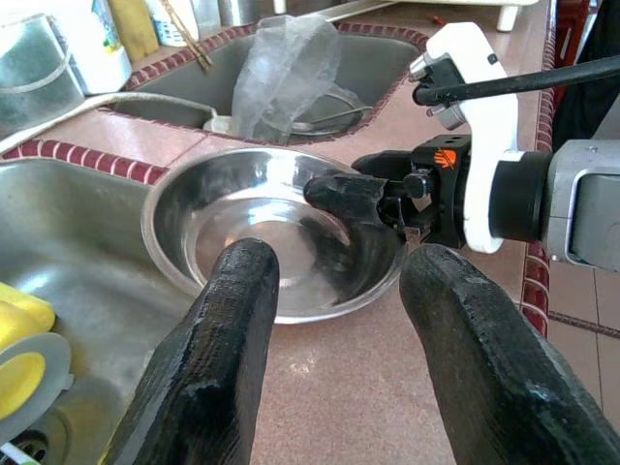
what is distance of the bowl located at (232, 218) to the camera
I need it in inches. I'd say 10.9 in.
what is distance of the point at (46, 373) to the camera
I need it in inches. I'd say 13.4 in.
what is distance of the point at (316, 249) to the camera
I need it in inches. I'd say 10.0 in.
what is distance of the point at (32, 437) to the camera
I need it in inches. I'd say 13.0 in.
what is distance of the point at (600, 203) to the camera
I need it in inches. I'd say 6.5 in.
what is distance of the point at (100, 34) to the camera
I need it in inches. I'd say 16.9 in.
